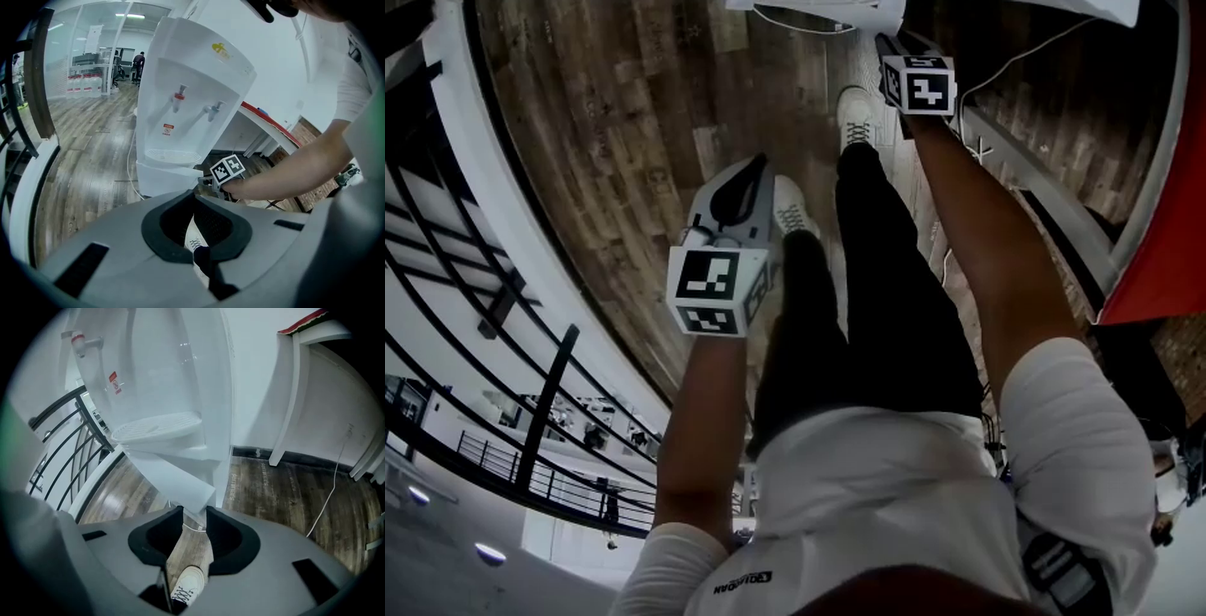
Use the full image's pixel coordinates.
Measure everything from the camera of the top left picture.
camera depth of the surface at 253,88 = 70 cm
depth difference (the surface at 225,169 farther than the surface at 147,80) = 11 cm
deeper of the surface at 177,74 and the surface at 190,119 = The surface at 190,119
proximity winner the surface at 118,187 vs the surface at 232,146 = The surface at 118,187
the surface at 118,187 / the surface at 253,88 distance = 147 cm
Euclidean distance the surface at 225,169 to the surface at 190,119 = 19 cm
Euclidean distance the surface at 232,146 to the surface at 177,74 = 132 cm
